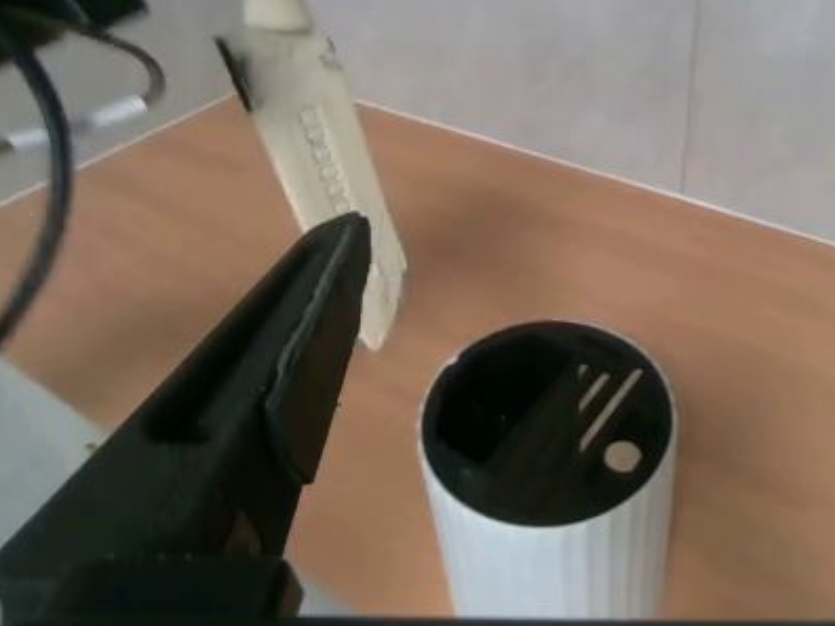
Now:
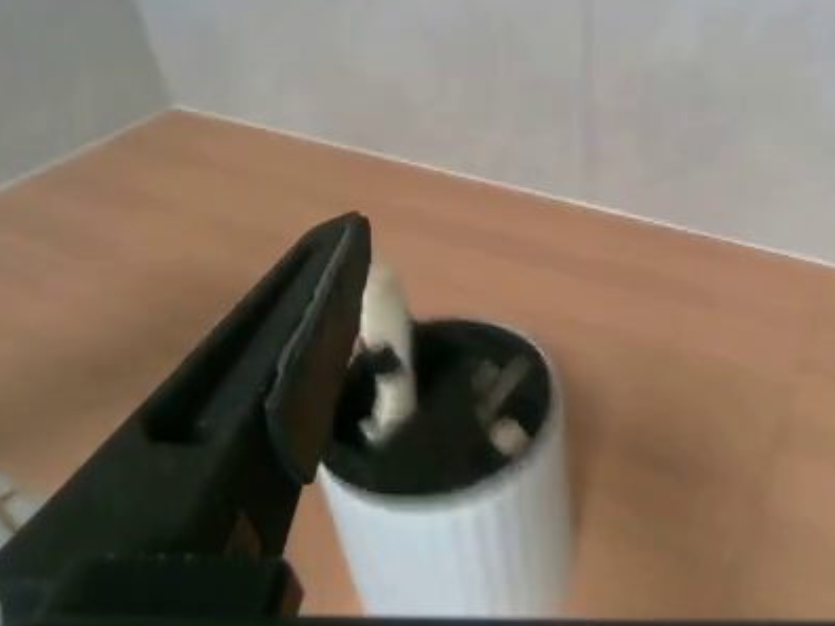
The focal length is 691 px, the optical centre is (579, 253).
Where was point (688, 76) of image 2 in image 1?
[806, 70]
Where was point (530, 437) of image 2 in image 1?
[642, 453]
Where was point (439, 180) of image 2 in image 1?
[532, 164]
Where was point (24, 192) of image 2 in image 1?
[137, 156]
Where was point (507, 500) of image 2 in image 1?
[620, 521]
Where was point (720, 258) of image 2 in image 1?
[822, 262]
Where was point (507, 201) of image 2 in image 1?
[600, 189]
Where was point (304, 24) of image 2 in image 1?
[408, 0]
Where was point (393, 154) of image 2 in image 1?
[487, 136]
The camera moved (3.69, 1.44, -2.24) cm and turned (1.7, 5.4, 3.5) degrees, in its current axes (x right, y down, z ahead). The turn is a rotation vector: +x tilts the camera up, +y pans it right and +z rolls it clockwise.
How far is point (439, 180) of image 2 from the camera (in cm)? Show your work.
In image 1: (532, 164)
Lens distortion: small
Corrected for the turn = (532, 164) rotated by (-1.7, -5.4, -3.5) degrees = (461, 189)
Disparity in x = 461 − 439 = 22 px
Pixels from centre = 461 − 579 = -118 px
Depth = (focal length × move right − pixels from centre × move ahead) / disparity = (691 × 3.69 − (-118) × (-2.24)) / 22 = (2549.79 − 264.32) / 22 = 2285.47 / 22 = 103.9 cm
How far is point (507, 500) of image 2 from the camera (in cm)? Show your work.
In image 1: (620, 521)
Lens distortion: small
Corrected for the turn = (620, 521) rotated by (-1.7, -5.4, -3.5) degrees = (572, 543)
Disparity in x = 572 − 507 = 65 px
Pixels from centre = 572 − 579 = -7 px
Depth = (focal length × move right − pixels from centre × move ahead) / disparity = (691 × 3.69 − (-7) × (-2.24)) / 65 = (2549.79 − 15.68) / 65 = 2534.11 / 65 = 39.0 cm
